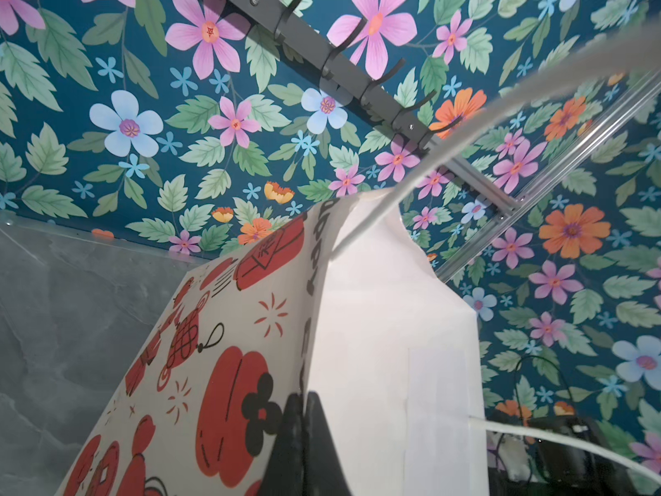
Q1. Of the two, point column 505, row 223 and point column 58, row 472, which one is farther back?
(A) point column 58, row 472 (B) point column 505, row 223
A1. B

Q2. What's the camera depth reading for point column 512, row 348?
(A) 48.5 inches (B) 28.6 inches
A2. B

Q3. what is distance of point column 566, row 394 to the camera
(A) 25.1 inches (B) 91.8 inches (C) 48.0 inches (D) 175.4 inches
A3. A

Q4. Does point column 570, row 44 lie farther from the camera than point column 271, row 19?
(A) No (B) Yes
A4. B

